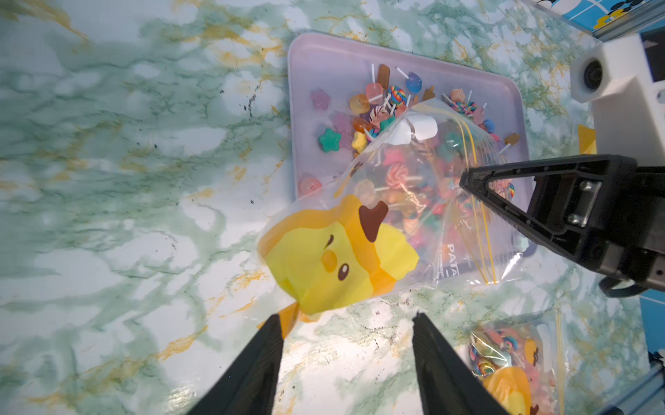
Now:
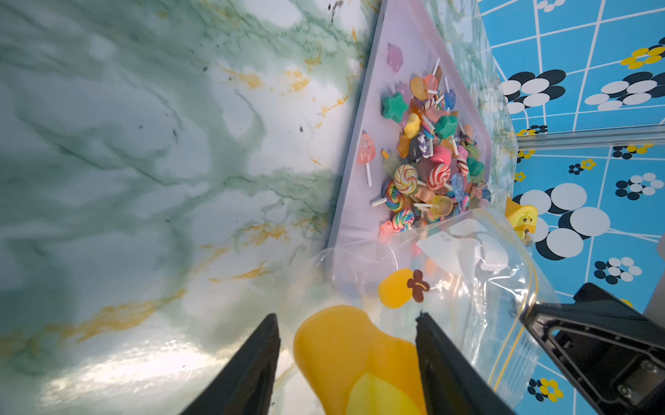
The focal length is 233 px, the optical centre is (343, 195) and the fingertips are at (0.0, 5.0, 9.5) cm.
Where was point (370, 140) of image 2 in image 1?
[313, 180]
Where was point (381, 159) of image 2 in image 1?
[335, 185]
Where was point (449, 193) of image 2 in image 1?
[420, 183]
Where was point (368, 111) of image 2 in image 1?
[307, 155]
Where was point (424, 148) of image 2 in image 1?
[371, 159]
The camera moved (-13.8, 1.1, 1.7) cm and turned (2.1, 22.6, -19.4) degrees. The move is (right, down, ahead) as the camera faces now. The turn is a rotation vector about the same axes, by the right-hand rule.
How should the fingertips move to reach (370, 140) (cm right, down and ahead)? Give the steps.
Match in image 1: (313, 180)
Lens distortion: small
With the camera's turn undone = (313, 180) rotated by (-2.1, -22.6, 19.4) degrees = (218, 160)
Shift in x = 218 - 370 = -152 px
Pixels from centre = 218 - 343 = -125 px
Depth = (focal length * move right - pixels from centre * move ahead) / shift = (233 * (-13.8) - (-125) * 1.7) / (-152) = (-3215.4 - (-212.5)) / (-152) = -3002.9 / (-152) = 19.8 cm
Right of the camera ≈ 2.2 cm
Down from the camera ≈ -4.3 cm
Offset = (right, down, depth) - fingertips = (2.2, -4.3, 19.8) - (0.0, 5.0, 9.5) = (2.2, -9.3, 10.3) cm
Between the fingers? no
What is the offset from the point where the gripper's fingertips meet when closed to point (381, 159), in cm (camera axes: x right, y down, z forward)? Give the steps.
Match in image 1: (335, 185)
Lens distortion: small
With the camera's turn undone = (335, 185) rotated by (-2.1, -22.6, 19.4) degrees = (241, 174)
Shift in x = 241 - 381 = -140 px
Pixels from centre = 241 - 343 = -102 px
Depth = (focal length * move right - pixels from centre * move ahead) / shift = (233 * (-13.8) - (-102) * 1.7) / (-140) = (-3215.4 - (-173.4)) / (-140) = -3042 / (-140) = 21.7 cm
Right of the camera ≈ 3.6 cm
Down from the camera ≈ -3.1 cm
Offset = (right, down, depth) - fingertips = (3.6, -3.1, 21.7) - (0.0, 5.0, 9.5) = (3.6, -8.1, 12.2) cm
Between the fingers? no
